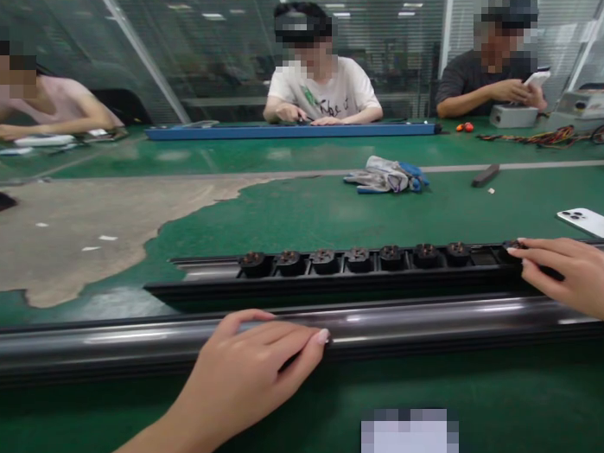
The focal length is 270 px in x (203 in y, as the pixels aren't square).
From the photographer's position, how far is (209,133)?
124.1 centimetres

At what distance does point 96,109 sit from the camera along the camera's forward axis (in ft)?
5.29

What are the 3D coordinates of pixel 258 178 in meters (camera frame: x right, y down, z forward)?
(-0.097, -0.166, 0.820)

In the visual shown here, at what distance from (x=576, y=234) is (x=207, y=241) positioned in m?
0.62

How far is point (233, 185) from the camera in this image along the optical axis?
2.589 feet

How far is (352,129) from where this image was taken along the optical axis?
1095mm

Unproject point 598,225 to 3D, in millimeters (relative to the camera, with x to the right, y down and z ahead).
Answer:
(497, -9, 325)

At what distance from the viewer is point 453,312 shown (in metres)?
0.26

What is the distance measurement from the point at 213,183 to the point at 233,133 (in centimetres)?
49.8

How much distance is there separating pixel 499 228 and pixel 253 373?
1.389 ft

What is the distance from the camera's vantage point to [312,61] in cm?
123.8

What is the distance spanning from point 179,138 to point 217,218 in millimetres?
829

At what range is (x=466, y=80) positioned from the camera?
1.17m

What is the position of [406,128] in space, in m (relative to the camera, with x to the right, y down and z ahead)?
(0.398, -0.502, 1.013)

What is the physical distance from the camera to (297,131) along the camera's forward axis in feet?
3.80

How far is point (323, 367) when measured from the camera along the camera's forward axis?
26.2 cm
